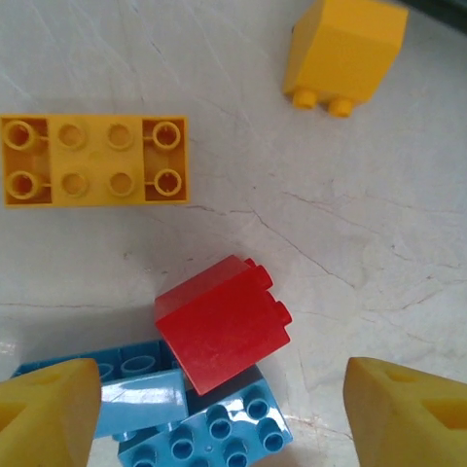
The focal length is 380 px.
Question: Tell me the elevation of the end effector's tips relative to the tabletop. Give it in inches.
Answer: I'd estimate 2.8 inches.

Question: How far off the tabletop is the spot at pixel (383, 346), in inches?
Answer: It's 0.0 inches up.

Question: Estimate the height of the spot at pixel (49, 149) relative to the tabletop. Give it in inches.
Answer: Its height is 0.8 inches.

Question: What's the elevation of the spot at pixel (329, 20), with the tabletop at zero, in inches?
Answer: Its height is 1.2 inches.

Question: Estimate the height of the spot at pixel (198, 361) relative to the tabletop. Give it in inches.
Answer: Its height is 1.3 inches.

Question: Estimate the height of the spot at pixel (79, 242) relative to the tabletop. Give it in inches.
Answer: It's 0.0 inches up.

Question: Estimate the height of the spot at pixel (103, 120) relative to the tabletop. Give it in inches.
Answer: Its height is 0.8 inches.

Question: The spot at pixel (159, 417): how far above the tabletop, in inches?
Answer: It's 1.3 inches up.

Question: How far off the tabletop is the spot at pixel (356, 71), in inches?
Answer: It's 0.9 inches up.

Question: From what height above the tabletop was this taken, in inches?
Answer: The camera is at 6.2 inches.

